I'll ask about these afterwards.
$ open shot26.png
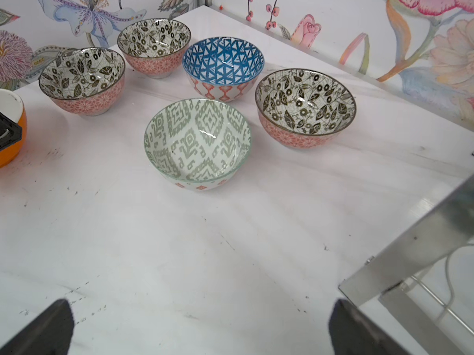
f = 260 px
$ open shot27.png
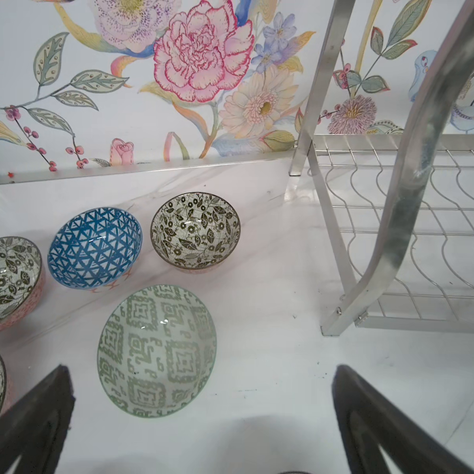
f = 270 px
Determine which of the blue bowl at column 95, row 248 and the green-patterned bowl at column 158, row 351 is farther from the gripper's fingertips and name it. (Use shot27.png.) the blue bowl
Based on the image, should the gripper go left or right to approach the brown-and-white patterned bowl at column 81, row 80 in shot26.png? left
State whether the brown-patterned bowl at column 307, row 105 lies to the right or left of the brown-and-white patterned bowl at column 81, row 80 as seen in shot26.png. right
